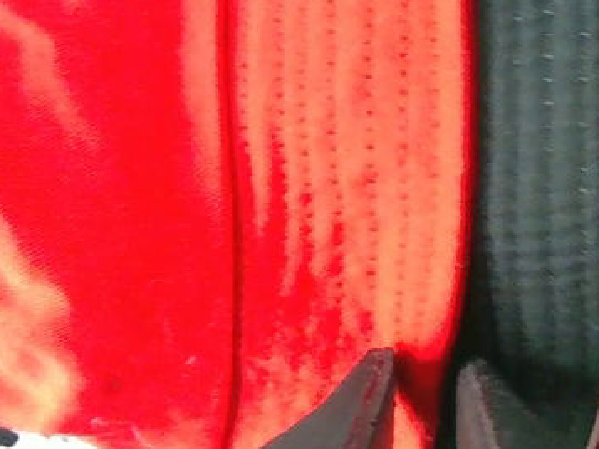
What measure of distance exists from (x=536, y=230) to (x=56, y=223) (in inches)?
3.88

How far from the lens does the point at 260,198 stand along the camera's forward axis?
15.3cm

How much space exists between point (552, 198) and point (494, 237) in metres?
0.01

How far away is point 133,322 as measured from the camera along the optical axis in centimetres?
16.4

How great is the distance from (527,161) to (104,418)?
11.0 cm

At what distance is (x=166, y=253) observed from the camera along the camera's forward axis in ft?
0.53

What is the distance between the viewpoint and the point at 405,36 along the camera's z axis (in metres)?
0.13

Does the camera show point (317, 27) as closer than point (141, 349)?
Yes

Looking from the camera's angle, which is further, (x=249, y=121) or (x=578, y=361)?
(x=249, y=121)

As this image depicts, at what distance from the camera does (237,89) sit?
15.2 cm

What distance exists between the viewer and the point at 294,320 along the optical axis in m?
0.15

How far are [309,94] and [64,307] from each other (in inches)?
2.75

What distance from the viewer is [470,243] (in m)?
0.13

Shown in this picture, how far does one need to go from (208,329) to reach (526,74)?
0.281ft

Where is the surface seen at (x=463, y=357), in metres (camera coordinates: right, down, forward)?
(0.032, 0.026, 0.136)

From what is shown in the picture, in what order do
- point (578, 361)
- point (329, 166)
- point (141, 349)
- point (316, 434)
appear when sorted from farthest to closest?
point (141, 349), point (329, 166), point (578, 361), point (316, 434)

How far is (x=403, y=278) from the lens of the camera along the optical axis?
13.7cm

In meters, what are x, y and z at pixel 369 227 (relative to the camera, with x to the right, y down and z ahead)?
(0.014, 0.001, 0.140)

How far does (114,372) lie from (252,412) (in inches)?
1.22

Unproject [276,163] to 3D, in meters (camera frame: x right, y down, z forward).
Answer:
(-0.004, -0.012, 0.150)

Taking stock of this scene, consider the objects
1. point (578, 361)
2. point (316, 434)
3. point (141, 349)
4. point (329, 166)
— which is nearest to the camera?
point (316, 434)

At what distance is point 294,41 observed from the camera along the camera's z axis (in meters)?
0.14
